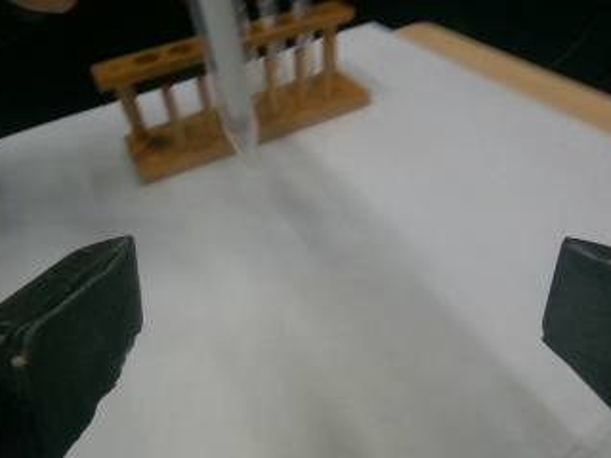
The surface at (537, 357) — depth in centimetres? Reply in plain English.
From the look of it, the surface at (537, 357) is 23.1 cm from the camera.
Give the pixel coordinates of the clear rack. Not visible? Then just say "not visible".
not visible
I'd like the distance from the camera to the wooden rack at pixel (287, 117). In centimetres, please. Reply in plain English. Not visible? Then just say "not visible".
The camera is separated from the wooden rack at pixel (287, 117) by 39.6 cm.
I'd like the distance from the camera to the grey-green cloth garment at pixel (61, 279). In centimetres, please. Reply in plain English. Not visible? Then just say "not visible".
not visible
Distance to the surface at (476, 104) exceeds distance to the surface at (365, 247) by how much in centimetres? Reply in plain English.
Behind the surface at (365, 247), at a greater camera distance, sits the surface at (476, 104), by 12.2 cm.
